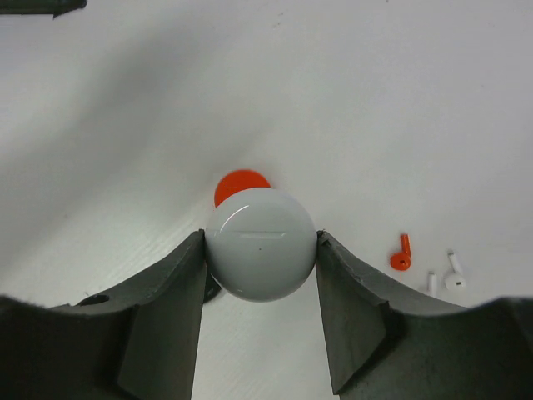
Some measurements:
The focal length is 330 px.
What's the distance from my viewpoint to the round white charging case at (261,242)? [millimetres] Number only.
129
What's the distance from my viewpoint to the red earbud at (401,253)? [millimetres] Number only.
270
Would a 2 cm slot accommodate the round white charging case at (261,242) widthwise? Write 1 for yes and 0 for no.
0
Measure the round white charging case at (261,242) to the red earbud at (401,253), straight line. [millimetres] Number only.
184
